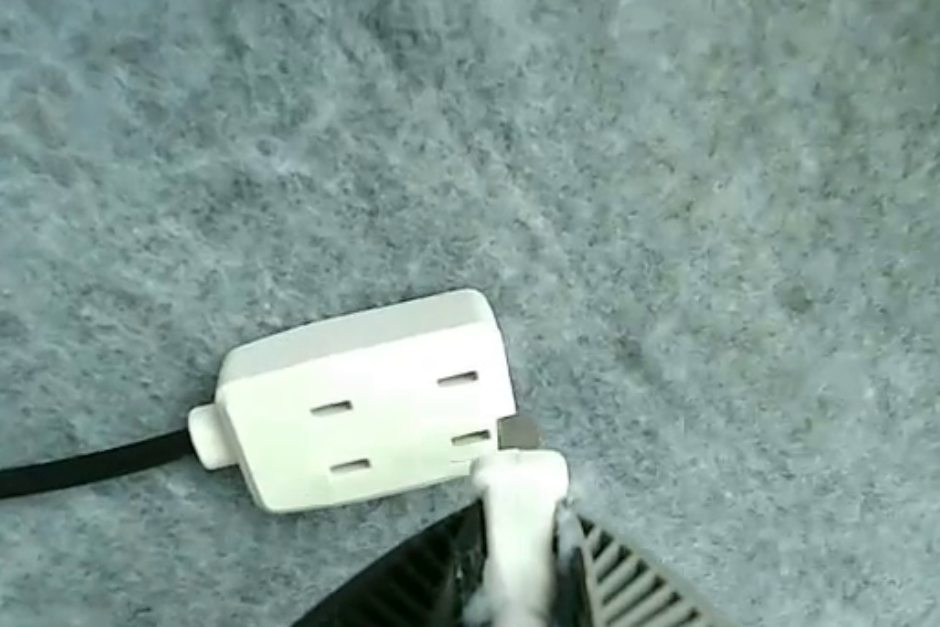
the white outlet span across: 3 centimetres.
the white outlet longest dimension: 6 centimetres.
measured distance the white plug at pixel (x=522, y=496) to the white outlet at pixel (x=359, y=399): 3 centimetres.
